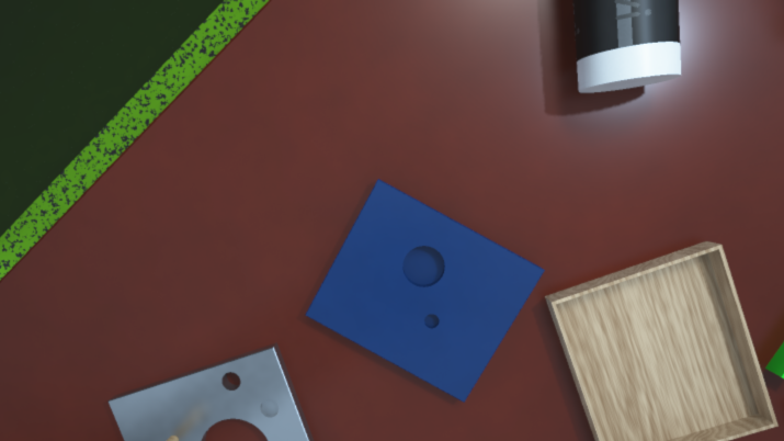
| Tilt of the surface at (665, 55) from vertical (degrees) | 65° |
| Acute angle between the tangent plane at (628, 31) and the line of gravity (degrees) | 74° |
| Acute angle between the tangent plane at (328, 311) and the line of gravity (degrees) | 90° |
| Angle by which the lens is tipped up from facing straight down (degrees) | 5° |
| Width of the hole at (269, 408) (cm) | 1 cm |
